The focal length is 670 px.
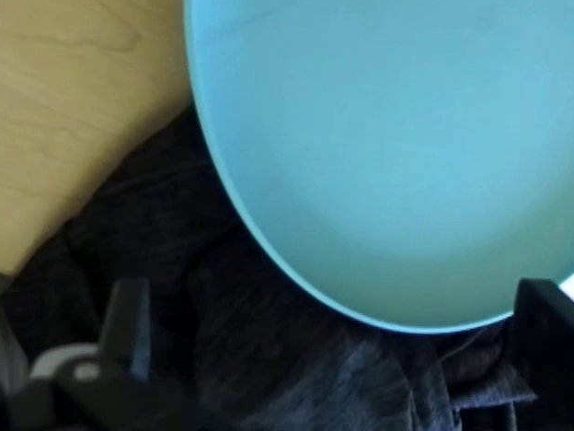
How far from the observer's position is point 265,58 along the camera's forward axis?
9.91 inches

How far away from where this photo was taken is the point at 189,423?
0.092 metres

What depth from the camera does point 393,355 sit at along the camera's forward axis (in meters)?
0.284

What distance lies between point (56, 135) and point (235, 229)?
0.076 meters

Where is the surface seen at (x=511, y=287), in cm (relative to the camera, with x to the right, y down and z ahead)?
(9.4, 3.1, 30.2)

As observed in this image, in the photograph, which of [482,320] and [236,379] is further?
[482,320]

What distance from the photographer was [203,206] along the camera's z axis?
253mm

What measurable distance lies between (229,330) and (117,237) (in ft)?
0.182

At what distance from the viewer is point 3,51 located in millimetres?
226

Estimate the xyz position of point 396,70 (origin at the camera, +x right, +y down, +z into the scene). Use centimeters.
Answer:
(4.3, -5.9, 28.3)

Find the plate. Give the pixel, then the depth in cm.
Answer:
[454,97], 29.9 cm

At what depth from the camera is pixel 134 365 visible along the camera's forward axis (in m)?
0.124

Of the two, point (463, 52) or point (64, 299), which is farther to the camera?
point (463, 52)

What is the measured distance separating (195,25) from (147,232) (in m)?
0.081

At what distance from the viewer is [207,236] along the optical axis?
0.253 m

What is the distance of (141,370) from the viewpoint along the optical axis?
0.134 m

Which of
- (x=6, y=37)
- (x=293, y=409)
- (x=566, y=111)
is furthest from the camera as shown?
(x=566, y=111)

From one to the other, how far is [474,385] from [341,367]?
7.9 cm
